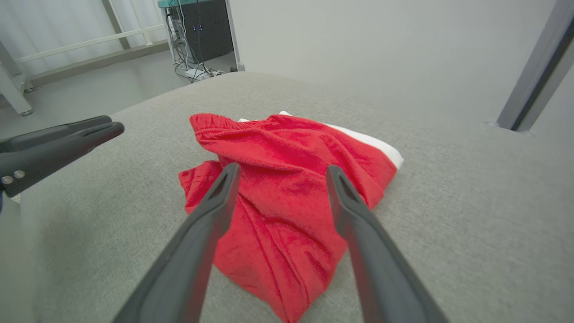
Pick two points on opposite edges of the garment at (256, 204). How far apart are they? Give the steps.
Real size ≈ 13.4 cm
Edge pixels: (218, 268), (309, 120)
Size in pixels = √((309 − 218)² + (268 − 120)²) = 174 px
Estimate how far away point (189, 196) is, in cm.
17.7
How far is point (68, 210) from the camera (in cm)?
21.4
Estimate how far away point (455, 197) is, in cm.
18.2
